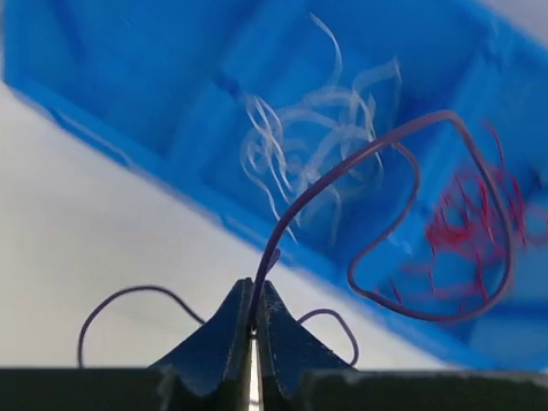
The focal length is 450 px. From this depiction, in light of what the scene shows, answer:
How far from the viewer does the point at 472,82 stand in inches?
13.65

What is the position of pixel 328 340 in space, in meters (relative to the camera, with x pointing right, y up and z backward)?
(0.047, -0.117, -0.387)

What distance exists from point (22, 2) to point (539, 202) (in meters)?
0.46

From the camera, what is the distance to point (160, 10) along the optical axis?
1.412ft

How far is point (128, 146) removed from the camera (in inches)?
13.42

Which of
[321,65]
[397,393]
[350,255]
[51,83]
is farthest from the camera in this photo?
[321,65]

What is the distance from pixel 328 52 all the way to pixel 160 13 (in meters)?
0.16

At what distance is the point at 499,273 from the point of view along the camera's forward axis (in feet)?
1.40

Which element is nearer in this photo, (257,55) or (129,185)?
(257,55)

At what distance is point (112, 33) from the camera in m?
0.41

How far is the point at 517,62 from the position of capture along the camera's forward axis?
1.226 feet

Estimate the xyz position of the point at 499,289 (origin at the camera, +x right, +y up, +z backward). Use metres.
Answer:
(0.199, -0.075, -0.400)

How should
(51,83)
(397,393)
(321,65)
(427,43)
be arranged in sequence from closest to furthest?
(397,393) < (51,83) < (427,43) < (321,65)

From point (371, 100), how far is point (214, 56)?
153 mm

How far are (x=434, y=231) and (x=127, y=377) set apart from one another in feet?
1.41

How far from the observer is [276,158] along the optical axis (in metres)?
0.41

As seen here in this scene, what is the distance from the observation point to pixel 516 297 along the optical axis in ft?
1.26

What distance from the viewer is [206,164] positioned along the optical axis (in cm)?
32.7

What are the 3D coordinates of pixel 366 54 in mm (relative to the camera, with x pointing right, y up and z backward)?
(88, 143, -443)

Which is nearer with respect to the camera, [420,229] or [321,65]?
[420,229]

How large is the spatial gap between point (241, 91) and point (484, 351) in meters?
0.29

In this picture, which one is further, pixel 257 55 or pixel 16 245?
pixel 16 245

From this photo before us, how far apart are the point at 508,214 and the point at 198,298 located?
12.07 inches
